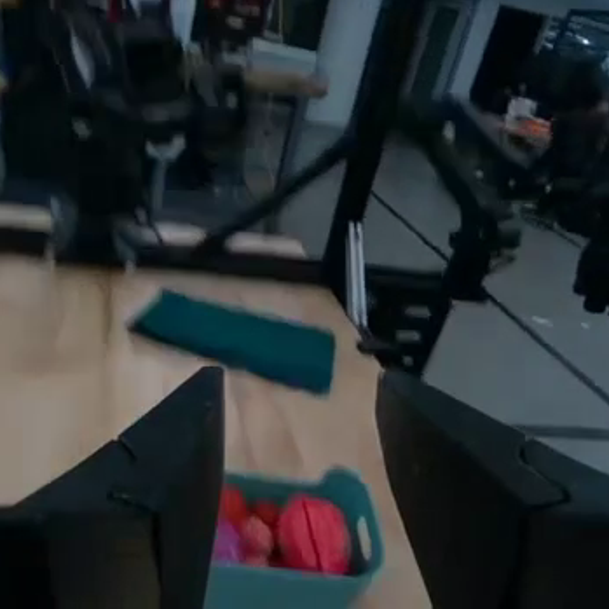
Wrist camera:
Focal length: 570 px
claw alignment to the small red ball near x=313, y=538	1.2 inches to the right and 8.3 inches down
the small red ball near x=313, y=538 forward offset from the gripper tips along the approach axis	7.5 inches
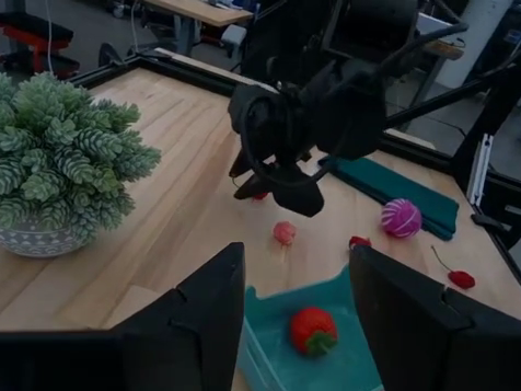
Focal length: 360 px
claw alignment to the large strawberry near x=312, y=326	1.1 inches to the right and 5.6 inches down
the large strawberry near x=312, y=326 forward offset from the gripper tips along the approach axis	5.6 inches
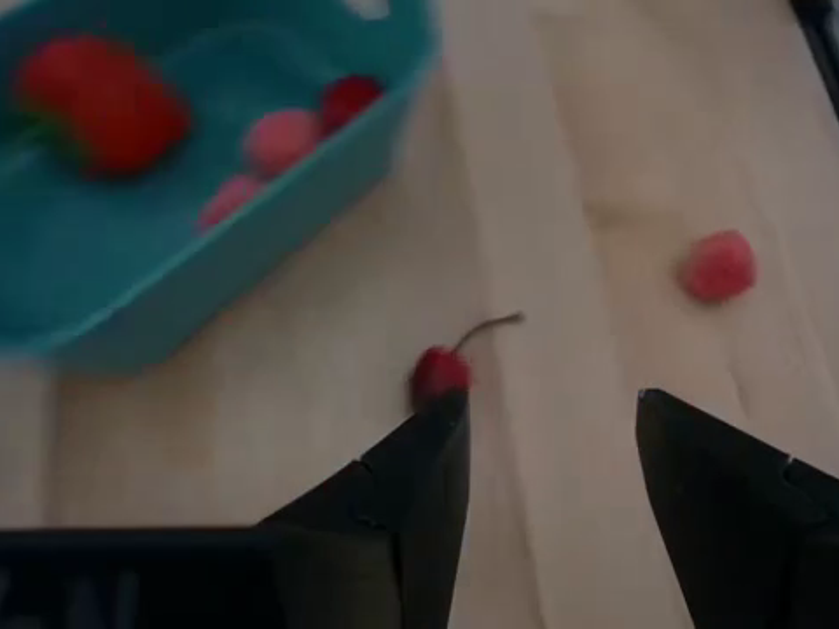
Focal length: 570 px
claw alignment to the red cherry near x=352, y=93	2.5 inches to the left and 2.5 inches up
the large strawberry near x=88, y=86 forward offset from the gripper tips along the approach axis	3.1 inches
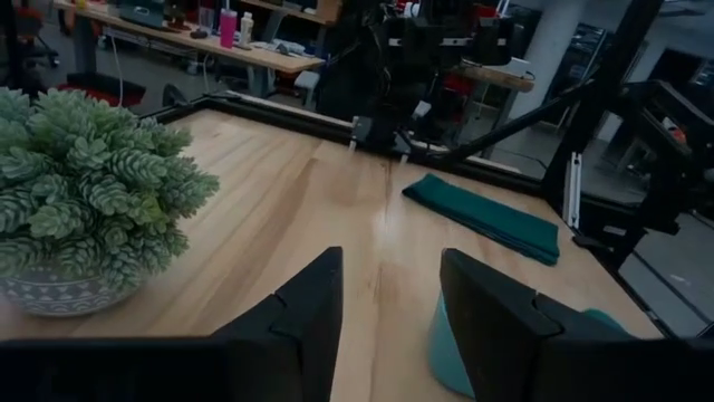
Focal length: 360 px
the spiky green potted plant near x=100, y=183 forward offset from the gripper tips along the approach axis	3.8 inches
